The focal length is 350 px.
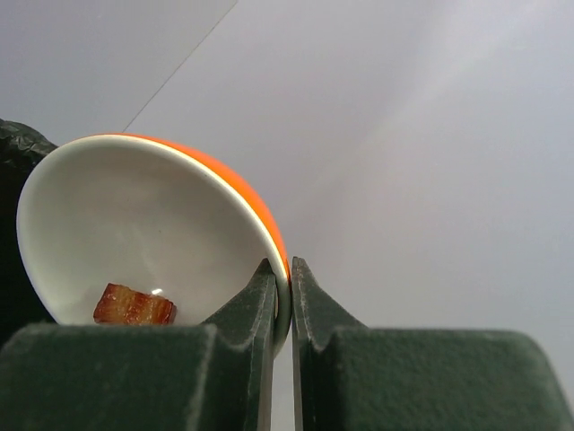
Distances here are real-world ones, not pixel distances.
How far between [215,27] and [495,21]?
284 millimetres

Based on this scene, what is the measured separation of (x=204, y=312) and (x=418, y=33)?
312 mm

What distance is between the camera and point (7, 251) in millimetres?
239

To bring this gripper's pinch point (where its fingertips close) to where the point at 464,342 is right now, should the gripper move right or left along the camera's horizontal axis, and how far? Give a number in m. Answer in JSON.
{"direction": "right", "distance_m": 0.018}

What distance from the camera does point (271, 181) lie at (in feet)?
1.278

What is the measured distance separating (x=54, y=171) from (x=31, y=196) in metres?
0.015

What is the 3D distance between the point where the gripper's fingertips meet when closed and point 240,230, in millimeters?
26

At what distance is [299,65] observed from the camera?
370mm

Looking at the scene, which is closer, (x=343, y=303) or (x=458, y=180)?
(x=458, y=180)

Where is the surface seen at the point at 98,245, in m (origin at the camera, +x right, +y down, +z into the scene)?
(-0.089, 0.012, 0.164)

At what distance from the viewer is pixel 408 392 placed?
0.030 m

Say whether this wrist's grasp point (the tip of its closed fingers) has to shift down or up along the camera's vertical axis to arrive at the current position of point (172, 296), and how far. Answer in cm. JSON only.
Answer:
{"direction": "down", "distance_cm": 2.0}

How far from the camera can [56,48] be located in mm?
394

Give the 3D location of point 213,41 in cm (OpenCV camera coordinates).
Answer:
(-8.6, -20.4, 40.3)

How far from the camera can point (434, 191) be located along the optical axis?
329 mm

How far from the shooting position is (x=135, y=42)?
15.28 inches

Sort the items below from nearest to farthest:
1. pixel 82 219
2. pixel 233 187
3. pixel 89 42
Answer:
pixel 233 187, pixel 82 219, pixel 89 42

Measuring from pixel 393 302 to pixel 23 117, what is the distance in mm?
472

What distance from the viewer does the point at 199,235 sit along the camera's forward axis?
17.1 cm

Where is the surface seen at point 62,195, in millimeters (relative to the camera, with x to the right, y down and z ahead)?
(-91, -10, 141)

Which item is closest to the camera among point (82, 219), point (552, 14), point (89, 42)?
point (82, 219)

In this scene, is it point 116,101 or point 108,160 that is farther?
point 116,101

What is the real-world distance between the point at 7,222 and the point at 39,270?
0.112 metres

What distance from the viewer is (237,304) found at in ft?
0.302

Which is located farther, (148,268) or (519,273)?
(519,273)

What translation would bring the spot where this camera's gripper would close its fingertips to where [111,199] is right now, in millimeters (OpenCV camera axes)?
(-76, -28, 5)

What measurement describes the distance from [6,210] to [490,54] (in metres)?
0.393
